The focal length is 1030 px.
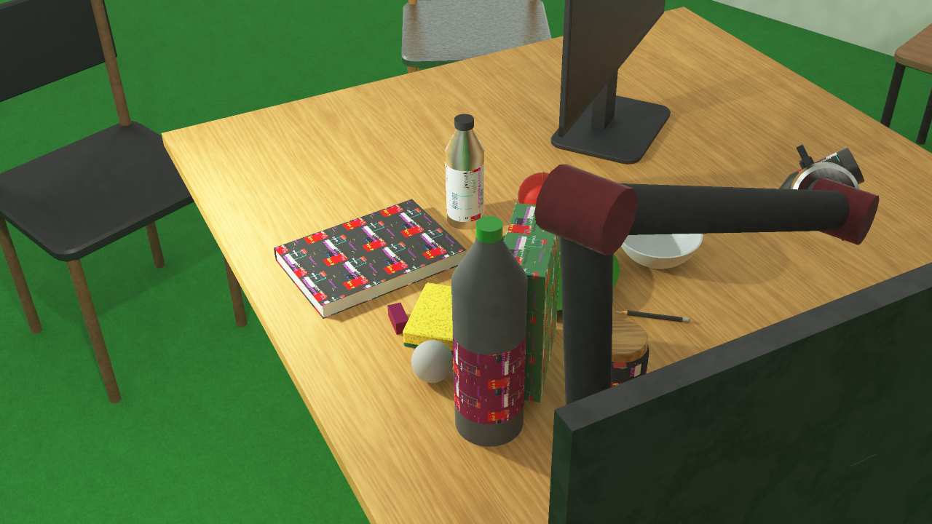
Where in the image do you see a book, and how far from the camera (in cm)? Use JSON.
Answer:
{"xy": [368, 257], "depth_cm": 157.4}

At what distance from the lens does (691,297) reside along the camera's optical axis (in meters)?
1.527

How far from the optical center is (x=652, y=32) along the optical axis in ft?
7.384

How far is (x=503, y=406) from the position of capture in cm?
125.9

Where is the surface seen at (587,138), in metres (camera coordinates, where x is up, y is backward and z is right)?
(0.224, -1.876, 0.221)

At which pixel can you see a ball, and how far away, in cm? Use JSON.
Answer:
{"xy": [432, 361], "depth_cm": 135.4}

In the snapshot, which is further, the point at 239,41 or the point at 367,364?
the point at 239,41

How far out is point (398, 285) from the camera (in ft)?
5.083

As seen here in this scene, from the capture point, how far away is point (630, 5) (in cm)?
181.1

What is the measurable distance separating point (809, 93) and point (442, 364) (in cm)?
107.1

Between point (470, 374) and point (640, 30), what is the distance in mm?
936

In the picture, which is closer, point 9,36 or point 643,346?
point 643,346

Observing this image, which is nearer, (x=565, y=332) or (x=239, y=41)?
(x=565, y=332)

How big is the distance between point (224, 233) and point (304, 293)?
0.713 feet

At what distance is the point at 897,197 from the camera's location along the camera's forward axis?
68.06 inches

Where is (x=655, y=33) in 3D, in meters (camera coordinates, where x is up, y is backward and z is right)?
(0.495, -2.245, 0.412)

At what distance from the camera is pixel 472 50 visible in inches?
117.08

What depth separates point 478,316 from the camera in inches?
46.09

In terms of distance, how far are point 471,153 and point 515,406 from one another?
1.550 feet
